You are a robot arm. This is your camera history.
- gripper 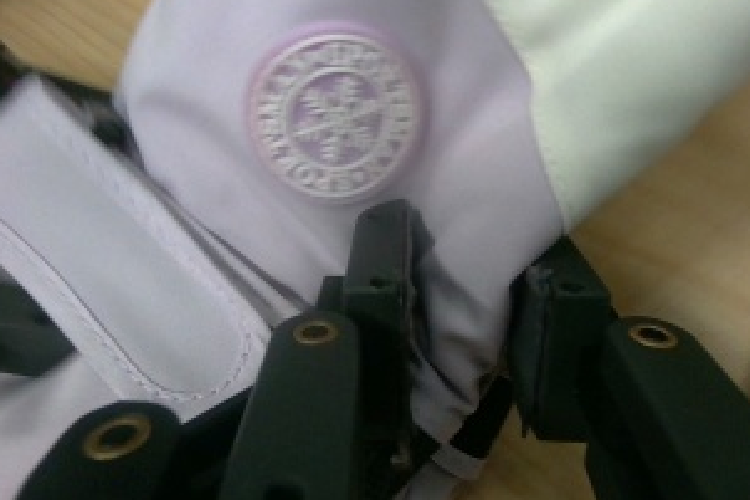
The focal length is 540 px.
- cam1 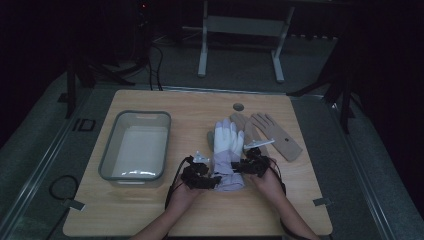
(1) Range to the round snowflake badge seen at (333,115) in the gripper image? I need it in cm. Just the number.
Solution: 8
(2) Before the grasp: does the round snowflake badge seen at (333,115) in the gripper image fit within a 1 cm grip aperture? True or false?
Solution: False
